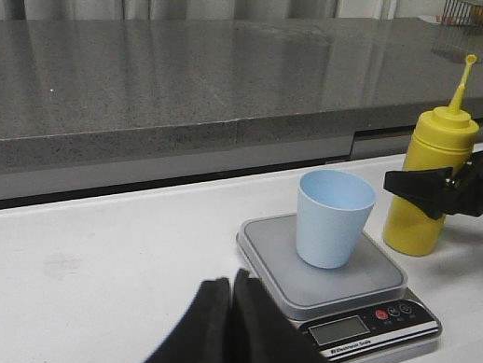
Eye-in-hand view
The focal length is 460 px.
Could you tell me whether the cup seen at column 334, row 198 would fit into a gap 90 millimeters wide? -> Yes
